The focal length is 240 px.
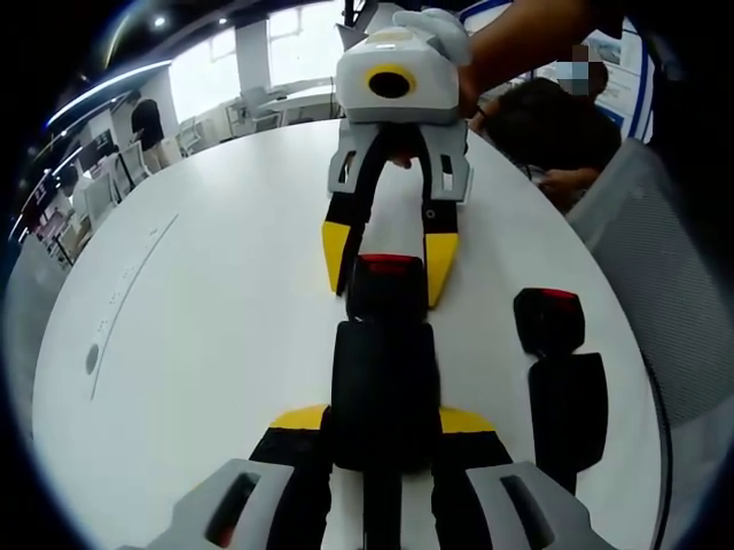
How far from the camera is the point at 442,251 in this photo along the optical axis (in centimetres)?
14.6

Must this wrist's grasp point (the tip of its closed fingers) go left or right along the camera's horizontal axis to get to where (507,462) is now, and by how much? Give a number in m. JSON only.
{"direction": "right", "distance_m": 0.038}

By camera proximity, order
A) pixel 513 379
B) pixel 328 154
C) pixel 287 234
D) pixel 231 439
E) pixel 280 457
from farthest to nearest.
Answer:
pixel 328 154
pixel 287 234
pixel 513 379
pixel 231 439
pixel 280 457

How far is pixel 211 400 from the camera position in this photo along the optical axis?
0.392 ft

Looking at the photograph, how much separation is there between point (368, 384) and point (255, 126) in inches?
93.78

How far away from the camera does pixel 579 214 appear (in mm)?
235

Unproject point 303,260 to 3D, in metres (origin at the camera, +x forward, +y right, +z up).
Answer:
(0.192, -0.061, 0.026)

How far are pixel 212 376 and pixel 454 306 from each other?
0.576 ft

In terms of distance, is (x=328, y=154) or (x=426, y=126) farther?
(x=328, y=154)

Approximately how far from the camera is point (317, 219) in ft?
0.746

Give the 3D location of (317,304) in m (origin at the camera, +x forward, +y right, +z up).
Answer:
(0.166, -0.042, -0.008)

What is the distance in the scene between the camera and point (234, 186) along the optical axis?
0.974 feet

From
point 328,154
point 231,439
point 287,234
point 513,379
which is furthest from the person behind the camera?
point 328,154

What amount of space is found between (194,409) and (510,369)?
0.211 meters

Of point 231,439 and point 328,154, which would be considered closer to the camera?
point 231,439

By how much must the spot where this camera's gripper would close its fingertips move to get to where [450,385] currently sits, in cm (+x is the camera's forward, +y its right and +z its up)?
(1.5, 3.9, 0.4)

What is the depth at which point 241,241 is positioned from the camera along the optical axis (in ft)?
0.696

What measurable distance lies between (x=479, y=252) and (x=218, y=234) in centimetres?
26.9

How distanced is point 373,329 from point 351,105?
0.143m

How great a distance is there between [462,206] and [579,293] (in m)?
0.154

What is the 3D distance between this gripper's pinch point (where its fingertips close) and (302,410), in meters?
0.043

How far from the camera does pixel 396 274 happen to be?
14.9 cm

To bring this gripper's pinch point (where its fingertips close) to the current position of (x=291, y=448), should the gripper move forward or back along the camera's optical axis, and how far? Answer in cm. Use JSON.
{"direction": "back", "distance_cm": 4.8}

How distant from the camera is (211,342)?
14.5 centimetres

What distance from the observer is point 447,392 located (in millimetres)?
128

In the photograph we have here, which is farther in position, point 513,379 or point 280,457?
point 513,379

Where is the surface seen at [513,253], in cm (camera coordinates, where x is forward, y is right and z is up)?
(19.8, 12.6, 3.6)
